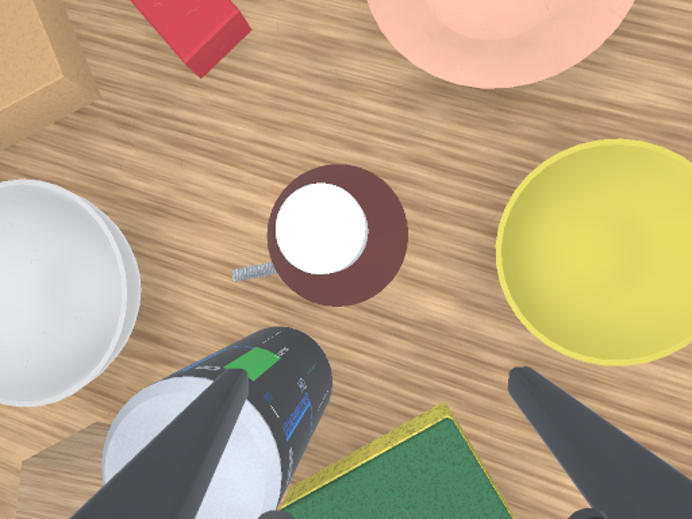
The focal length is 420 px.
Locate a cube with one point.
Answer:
[62,475]

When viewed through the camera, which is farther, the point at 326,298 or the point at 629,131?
the point at 629,131

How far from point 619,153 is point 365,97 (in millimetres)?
143

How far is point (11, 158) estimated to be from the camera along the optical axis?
28.7cm

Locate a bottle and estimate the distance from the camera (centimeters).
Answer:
(337,235), 13.7 centimeters

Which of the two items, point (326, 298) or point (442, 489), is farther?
point (442, 489)

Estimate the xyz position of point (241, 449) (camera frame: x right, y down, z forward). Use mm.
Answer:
(-35, 63, 140)

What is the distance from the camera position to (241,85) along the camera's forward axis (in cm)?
26.7

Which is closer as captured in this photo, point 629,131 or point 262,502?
point 262,502

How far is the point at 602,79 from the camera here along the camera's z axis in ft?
0.790

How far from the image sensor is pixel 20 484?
0.223 metres

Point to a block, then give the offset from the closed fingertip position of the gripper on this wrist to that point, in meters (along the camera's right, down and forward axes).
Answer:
[196,29], offset (-0.097, -0.170, 0.126)

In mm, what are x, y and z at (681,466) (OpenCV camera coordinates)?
(188, 116, 235)

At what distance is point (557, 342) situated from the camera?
218mm

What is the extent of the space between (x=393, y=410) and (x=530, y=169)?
16.5cm

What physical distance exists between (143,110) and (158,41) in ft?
0.150

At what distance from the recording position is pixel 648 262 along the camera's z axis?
0.234 m

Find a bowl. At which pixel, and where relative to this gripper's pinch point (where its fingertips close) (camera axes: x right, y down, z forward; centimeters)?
(602, 252), offset (13.5, -3.9, 11.7)

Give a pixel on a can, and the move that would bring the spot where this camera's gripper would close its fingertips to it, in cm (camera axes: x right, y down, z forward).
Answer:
(261, 426), offset (-3.8, 2.2, 2.2)

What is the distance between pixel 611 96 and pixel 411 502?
0.826 ft

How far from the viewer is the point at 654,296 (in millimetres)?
229

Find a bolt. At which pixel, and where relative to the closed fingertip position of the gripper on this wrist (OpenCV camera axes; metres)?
(253, 272), offset (-0.066, -0.027, 0.136)

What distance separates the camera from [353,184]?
16.1cm
